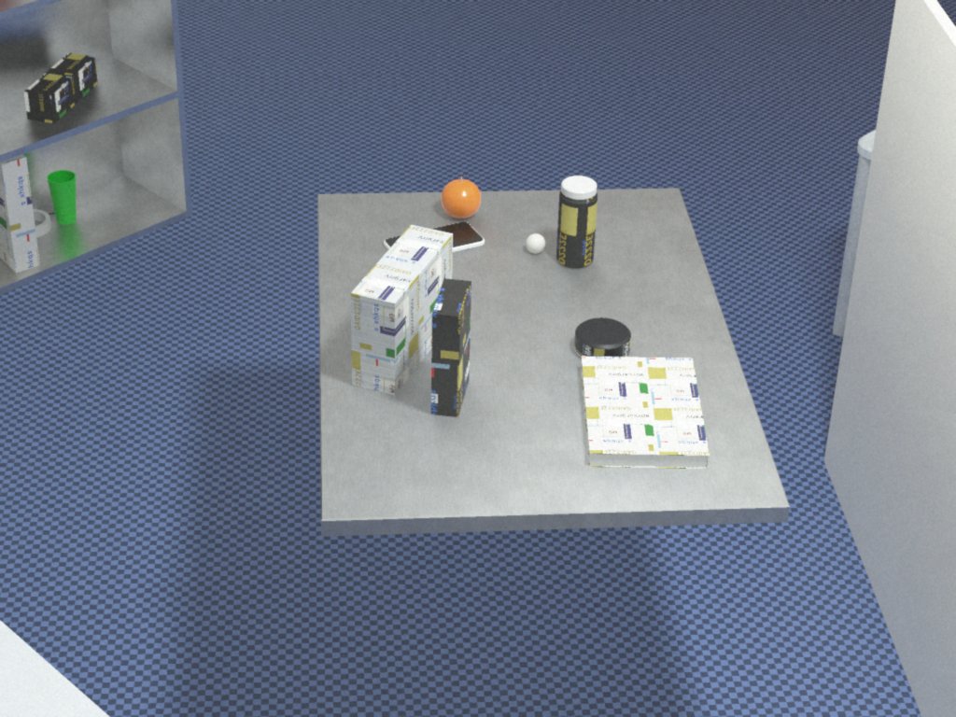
Which is nearer to the camera, would you say: the ball at (535, 243) or the box at (450, 347)?
[1] the box [2] the ball
Answer: [1]
Where along the depth axis is the spot at (364, 679), counting from the camera?
[1] 10.2 feet [2] 6.9 feet
Answer: [1]
Tell me the distance between the camera and the jar at (577, 221).
[1] 9.8 feet [2] 17.1 feet
Answer: [1]
